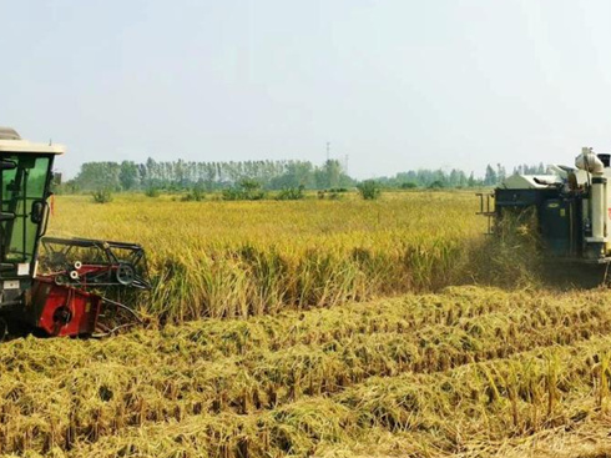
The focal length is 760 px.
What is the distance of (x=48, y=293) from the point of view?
7.95m

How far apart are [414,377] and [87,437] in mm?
2736

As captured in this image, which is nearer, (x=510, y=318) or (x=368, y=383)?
(x=368, y=383)

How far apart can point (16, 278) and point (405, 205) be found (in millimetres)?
19121

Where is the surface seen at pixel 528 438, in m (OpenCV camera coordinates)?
(1.52, 1.44, 5.43)

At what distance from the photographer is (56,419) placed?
5.25m

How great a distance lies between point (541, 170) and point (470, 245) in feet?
6.46

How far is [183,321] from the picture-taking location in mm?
9238

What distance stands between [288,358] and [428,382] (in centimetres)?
129

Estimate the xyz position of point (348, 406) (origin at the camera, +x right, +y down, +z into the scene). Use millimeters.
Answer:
(318, 1335, 5845)

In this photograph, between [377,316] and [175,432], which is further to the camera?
[377,316]

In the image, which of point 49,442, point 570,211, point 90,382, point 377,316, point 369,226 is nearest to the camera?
point 49,442

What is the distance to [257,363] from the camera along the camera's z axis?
6.85 m

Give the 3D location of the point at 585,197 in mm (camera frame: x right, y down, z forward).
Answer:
(4372, -496, 12370)

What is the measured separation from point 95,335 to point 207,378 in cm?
248

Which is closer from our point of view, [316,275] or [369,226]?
[316,275]

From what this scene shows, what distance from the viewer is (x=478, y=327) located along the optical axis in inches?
336

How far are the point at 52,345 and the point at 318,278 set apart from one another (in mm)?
4150

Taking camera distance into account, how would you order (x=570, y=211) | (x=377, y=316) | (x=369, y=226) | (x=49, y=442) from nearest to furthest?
(x=49, y=442) → (x=377, y=316) → (x=570, y=211) → (x=369, y=226)

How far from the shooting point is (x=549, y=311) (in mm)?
9671

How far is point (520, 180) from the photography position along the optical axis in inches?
515

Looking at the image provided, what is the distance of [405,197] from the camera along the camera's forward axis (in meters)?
40.4

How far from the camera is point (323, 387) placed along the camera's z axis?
21.1 ft
